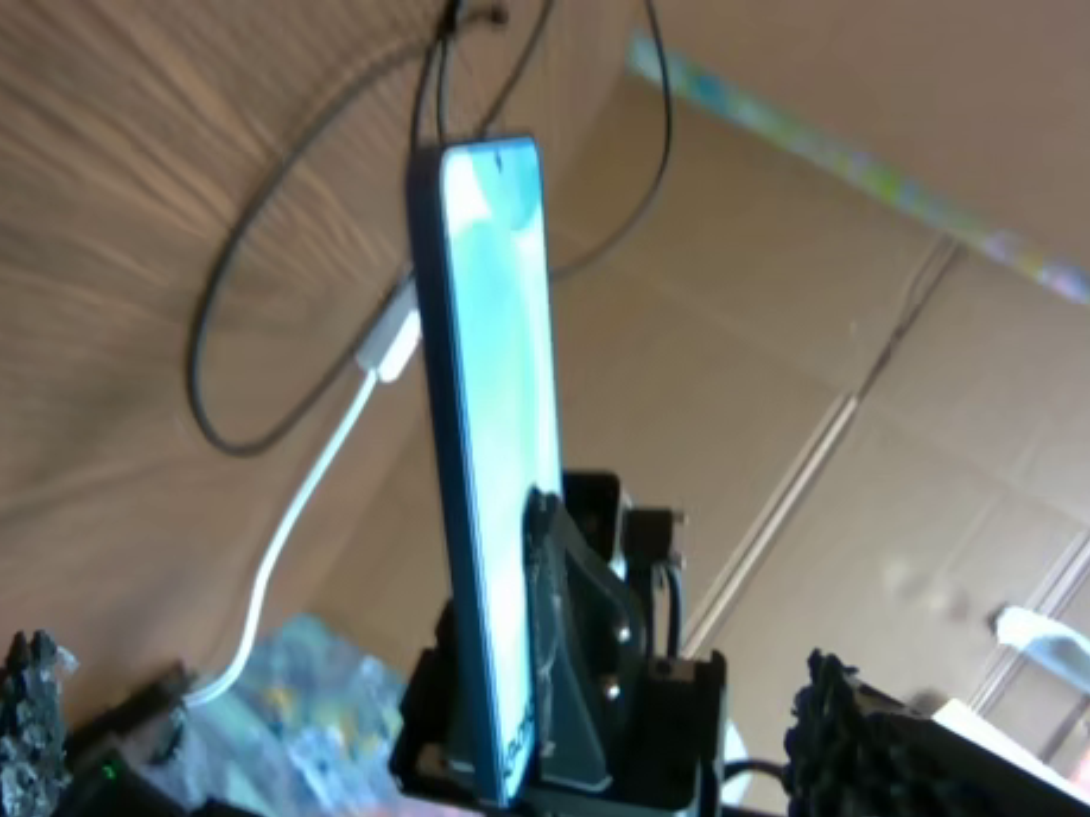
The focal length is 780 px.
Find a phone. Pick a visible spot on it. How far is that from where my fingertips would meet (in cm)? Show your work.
Where the fingertips would meet: pixel (429, 702), depth: about 9.5 cm
Phone: pixel (473, 179), depth: about 16.0 cm
Forward = object depth - fingertip depth = 16.0 - 9.5 = 6.5 cm
Right of the fingertips: about 0.8 cm
Down from the fingertips: about -8.5 cm
Distance = sqrt(forward^2 + right^2 + down^2) = sqrt(6.5^2 + 0.8^2 + (-8.5)^2) = 10.7 cm
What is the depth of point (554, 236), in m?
0.979
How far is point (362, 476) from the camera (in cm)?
86.1
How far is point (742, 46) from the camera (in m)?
0.804
